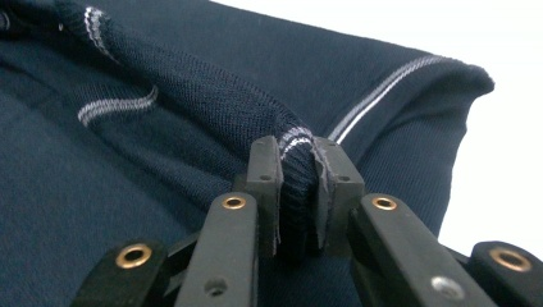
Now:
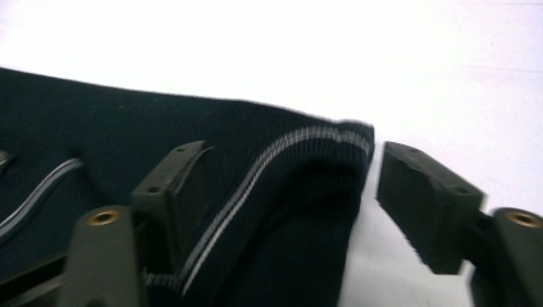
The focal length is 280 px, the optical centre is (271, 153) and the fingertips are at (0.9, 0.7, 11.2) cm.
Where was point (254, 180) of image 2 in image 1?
[390, 86]
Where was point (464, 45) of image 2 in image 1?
out of view
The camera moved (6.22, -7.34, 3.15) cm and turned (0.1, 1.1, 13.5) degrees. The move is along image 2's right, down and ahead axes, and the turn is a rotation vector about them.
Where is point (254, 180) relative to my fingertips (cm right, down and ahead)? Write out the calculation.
Same point in image 1: (390, 86)
Lens distortion: small
Corrected for the turn = (390, 86) rotated by (-0.1, -1.1, -13.5) degrees = (365, 62)
Parallax in y = 62 - 180 = -118 px
Pixels from centre = 62 - 153 = -91 px
Depth = (focal length × move down - pixels from centre × move ahead) / parallax = (280 × (-7.34) - (-91) × 3.15) / (-118) = (-2055.2 - (-286.65)) / (-118) = -1768.55 / (-118) = 15.0 cm
Right of the camera = (x - centre x) × depth / focal length = (254 - 271) × 15.0 / 280 = -0.9 cm
Down from the camera = (y - centre y) × depth / focal length = (180 - 153) × 15.0 / 280 = 1.4 cm
From the fingertips = (right, down, depth) - fingertips = (-0.9, 1.4, 15.0) - (0.9, 0.7, 11.2) = (-1.8, 0.7, 3.8) cm
Between the fingers? no
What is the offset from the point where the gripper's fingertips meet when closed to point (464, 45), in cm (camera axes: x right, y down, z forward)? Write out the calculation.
Same point in image 1: out of view, so can't triangulate
Estimated depth ≈ 21.6 cm
Right of the camera ≈ 15.1 cm
Down from the camera ≈ -8.4 cm
From the fingertips = (right, down, depth) - fingertips = (15.1, -8.4, 21.6) - (0.9, 0.7, 11.2) = (14.2, -9.1, 10.4) cm
Between the fingers? no
